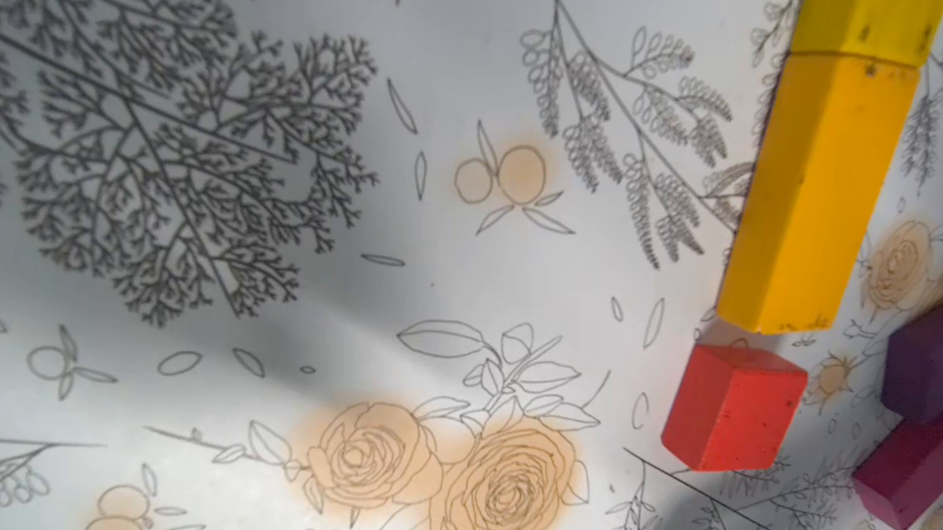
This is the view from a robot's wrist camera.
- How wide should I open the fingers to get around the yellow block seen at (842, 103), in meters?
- I'd put it at 0.030 meters.
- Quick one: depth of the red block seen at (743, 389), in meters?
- It's about 0.146 meters away.
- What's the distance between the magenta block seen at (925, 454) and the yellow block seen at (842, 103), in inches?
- roughly 5.8 inches
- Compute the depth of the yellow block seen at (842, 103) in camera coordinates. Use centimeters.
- Close to 12.1 centimeters.
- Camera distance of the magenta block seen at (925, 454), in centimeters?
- The magenta block seen at (925, 454) sits about 20.1 centimeters away.
